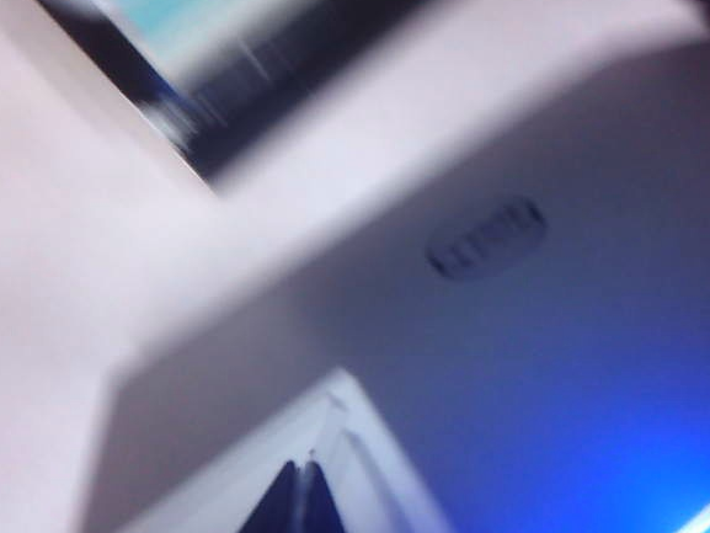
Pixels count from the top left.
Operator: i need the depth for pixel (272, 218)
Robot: 30.0 centimetres
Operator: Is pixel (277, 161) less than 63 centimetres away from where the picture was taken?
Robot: Yep
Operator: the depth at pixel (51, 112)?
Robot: 30.7 centimetres
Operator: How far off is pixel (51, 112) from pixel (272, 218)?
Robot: 13.6 centimetres
